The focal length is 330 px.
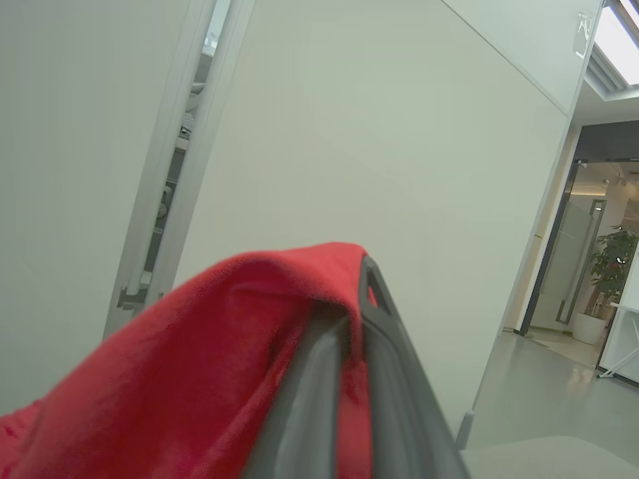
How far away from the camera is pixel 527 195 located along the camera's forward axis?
93.8cm

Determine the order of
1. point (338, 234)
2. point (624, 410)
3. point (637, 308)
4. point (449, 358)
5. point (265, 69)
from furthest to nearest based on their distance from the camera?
point (637, 308), point (624, 410), point (449, 358), point (338, 234), point (265, 69)

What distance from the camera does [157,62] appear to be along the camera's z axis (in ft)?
1.695

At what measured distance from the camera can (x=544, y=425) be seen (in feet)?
5.460

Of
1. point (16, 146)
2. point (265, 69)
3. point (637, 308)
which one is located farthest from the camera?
point (637, 308)

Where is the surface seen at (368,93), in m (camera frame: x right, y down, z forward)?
(0.102, -0.302, 0.665)

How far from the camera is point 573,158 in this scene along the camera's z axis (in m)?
3.401

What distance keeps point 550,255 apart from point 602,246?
707 millimetres

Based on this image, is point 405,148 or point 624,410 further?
point 624,410

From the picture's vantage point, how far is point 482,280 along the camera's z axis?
91.9cm

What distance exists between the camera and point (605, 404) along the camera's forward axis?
214.2 cm

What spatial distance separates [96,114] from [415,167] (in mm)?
611

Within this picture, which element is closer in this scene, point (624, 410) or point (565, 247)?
point (624, 410)

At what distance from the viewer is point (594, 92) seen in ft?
8.957

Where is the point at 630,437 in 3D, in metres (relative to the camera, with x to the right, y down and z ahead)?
(1.856, 1.188, 1.730)

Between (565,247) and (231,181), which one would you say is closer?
(231,181)

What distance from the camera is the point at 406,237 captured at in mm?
775

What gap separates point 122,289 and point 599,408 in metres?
2.889

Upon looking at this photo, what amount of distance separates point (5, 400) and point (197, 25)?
665mm

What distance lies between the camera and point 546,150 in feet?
3.087

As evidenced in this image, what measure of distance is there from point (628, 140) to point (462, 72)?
3.499m

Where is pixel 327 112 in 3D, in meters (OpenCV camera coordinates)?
(0.016, -0.249, 0.639)

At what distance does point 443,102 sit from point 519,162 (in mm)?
336
